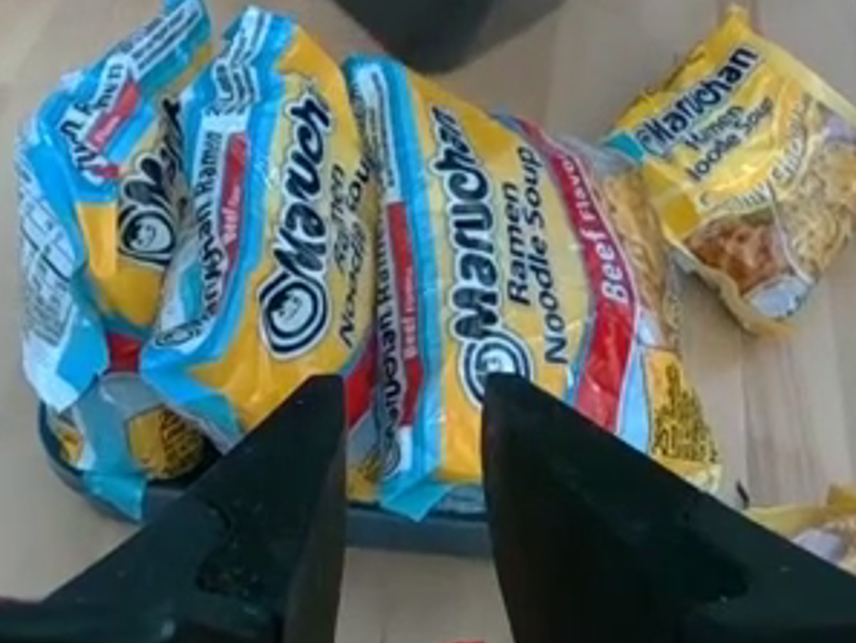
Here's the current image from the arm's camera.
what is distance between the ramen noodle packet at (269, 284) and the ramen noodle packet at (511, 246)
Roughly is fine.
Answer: The distance is about 77 mm.
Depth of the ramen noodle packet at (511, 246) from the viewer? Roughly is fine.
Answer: That's 255 mm.
